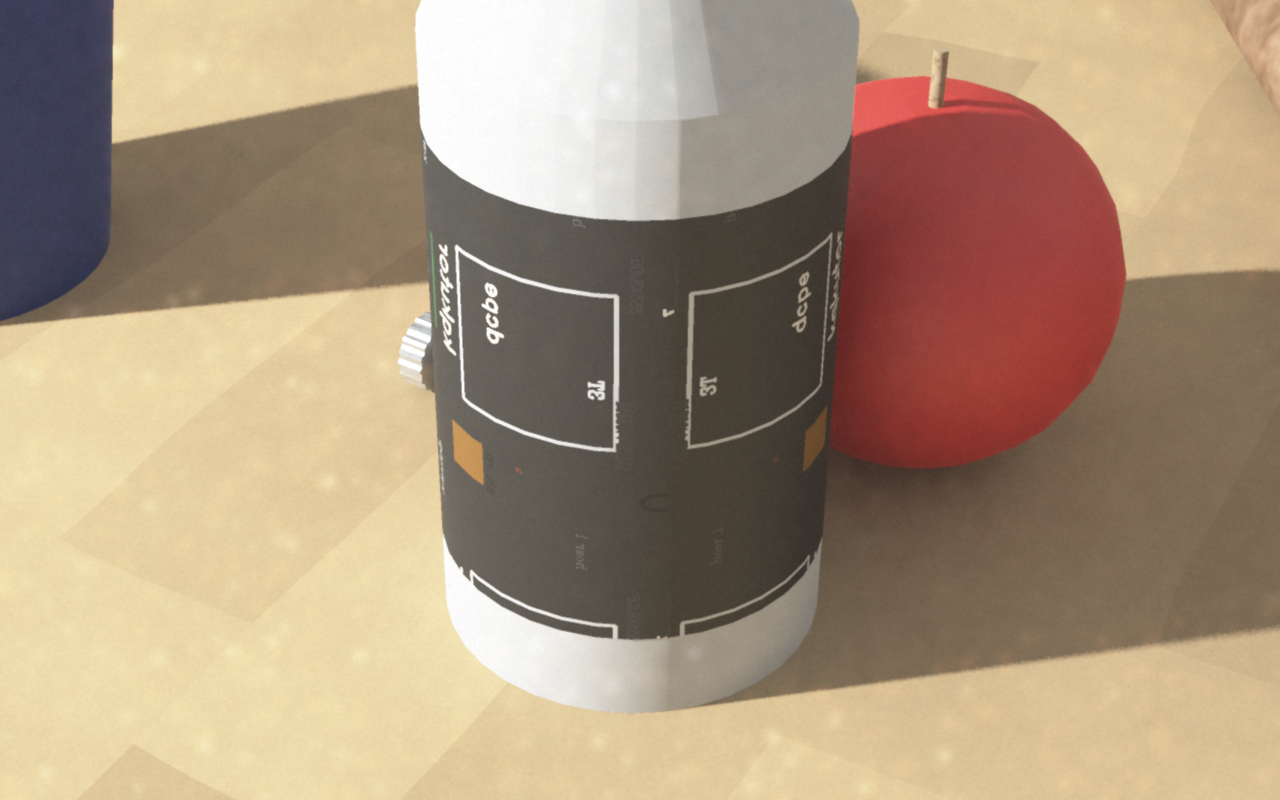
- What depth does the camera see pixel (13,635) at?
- 13.5 inches.
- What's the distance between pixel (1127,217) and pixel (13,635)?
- 9.6 inches.
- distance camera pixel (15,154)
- 15.7 inches.
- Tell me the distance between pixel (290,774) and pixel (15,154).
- 5.6 inches.
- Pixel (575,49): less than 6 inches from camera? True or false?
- False.
